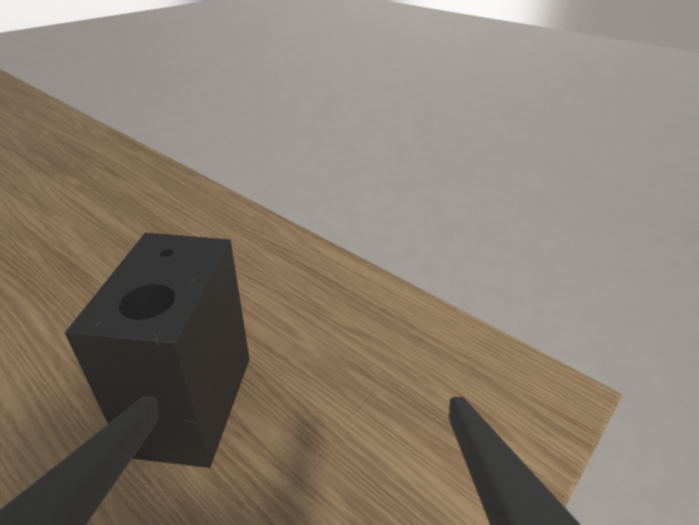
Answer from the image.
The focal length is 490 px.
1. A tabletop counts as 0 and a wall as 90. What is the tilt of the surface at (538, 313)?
~0°
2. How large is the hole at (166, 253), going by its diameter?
~5 millimetres
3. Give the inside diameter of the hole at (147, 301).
~20 millimetres
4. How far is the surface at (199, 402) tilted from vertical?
~0°
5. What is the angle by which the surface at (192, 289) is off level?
~0°
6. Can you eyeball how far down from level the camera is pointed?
~37°
